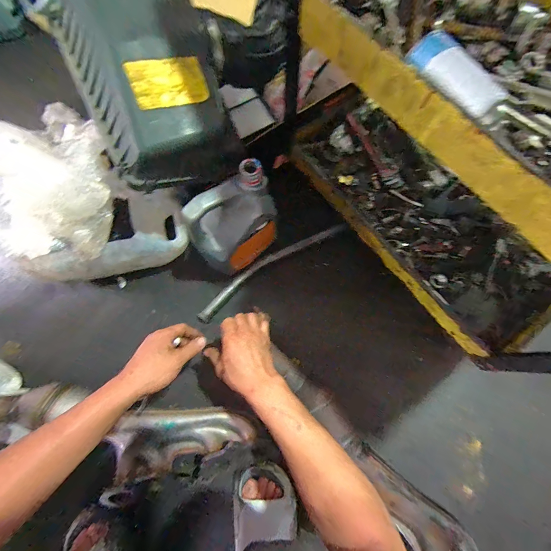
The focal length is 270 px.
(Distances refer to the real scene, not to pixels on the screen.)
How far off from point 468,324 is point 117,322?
855 mm

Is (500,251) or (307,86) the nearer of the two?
(500,251)

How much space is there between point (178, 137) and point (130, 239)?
0.847 ft

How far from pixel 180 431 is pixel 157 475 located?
9.5 cm

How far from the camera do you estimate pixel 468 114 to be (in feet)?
1.062

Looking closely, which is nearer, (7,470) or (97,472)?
(7,470)

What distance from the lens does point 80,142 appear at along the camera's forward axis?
0.626 meters

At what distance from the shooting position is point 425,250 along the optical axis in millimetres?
637

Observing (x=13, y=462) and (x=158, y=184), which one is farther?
(x=158, y=184)

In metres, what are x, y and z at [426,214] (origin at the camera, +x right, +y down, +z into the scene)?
(0.375, -0.151, 0.665)

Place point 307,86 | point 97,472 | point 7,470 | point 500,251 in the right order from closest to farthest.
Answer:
1. point 7,470
2. point 97,472
3. point 500,251
4. point 307,86

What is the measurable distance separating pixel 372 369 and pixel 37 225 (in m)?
0.889

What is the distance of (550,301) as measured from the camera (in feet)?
1.842

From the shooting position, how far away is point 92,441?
1.142 ft

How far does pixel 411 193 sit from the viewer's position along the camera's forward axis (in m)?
0.676

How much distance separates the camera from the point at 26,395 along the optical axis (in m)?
0.539

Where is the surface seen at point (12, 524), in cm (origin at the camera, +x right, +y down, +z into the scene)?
(-28.9, 27.4, 29.5)

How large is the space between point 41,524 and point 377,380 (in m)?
0.733

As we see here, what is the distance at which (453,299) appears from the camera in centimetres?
60.8

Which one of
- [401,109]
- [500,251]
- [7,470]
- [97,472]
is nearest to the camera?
[7,470]

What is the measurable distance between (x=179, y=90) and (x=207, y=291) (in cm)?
42.9

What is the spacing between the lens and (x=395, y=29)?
0.429 m

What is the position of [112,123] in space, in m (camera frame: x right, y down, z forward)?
(-0.259, -0.243, 0.428)
